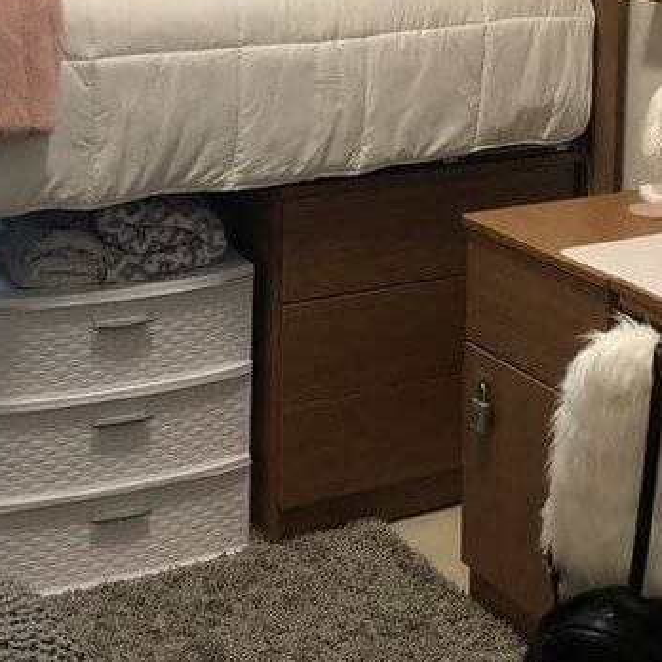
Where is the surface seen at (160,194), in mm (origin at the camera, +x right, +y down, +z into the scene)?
(-285, -228, 2682)

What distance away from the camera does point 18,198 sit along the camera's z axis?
2493mm

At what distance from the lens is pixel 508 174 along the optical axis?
297 centimetres

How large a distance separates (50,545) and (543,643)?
3.93 feet

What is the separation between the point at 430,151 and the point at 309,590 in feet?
2.60

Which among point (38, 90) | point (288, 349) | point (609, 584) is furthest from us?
point (288, 349)

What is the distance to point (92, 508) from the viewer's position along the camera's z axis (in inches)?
109

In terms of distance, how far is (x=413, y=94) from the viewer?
9.09ft

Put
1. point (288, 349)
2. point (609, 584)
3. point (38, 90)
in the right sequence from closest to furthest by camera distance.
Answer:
point (609, 584) → point (38, 90) → point (288, 349)

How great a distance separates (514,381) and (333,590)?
528 mm

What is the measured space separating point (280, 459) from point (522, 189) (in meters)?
0.68

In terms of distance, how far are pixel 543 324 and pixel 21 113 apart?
0.85 m

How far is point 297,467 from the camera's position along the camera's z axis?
9.55 ft

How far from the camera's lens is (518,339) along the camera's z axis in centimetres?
246

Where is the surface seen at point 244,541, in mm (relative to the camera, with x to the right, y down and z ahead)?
(-157, 382, 2940)

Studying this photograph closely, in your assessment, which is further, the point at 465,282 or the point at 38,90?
the point at 465,282

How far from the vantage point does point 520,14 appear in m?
2.86

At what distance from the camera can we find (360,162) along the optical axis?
2769 millimetres

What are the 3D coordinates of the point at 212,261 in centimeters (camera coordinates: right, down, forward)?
(-21, -12, 280)

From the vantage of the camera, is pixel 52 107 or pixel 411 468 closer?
pixel 52 107

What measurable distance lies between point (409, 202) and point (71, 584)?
89 centimetres

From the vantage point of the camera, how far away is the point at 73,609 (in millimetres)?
2716

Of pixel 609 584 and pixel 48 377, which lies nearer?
pixel 609 584
